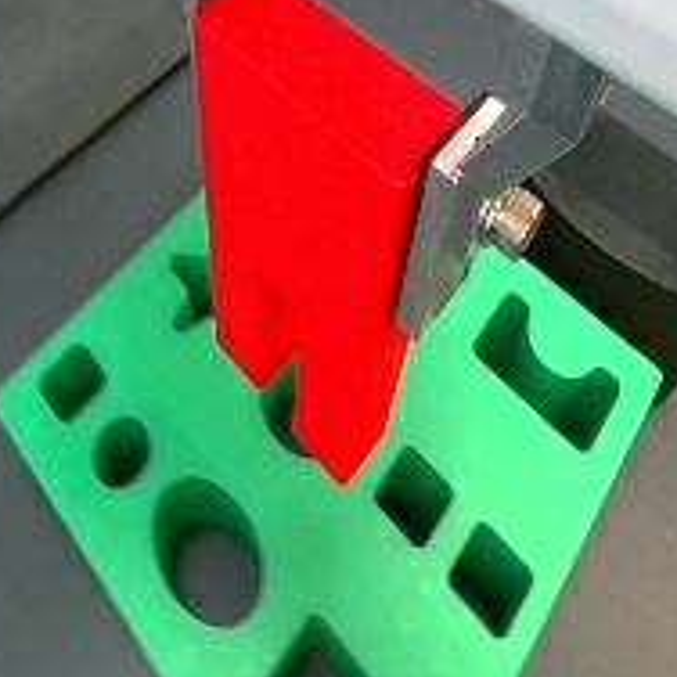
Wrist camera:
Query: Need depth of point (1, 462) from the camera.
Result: 0.292 metres
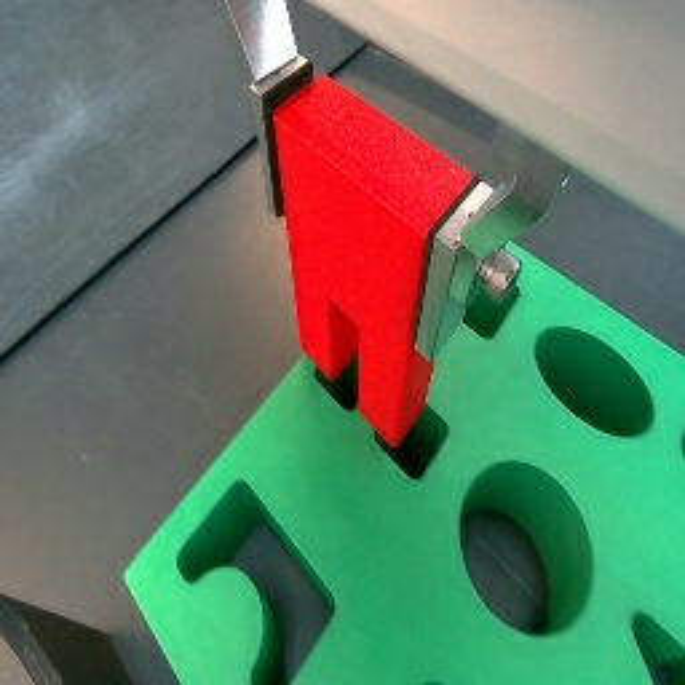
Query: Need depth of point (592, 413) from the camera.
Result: 0.232 metres
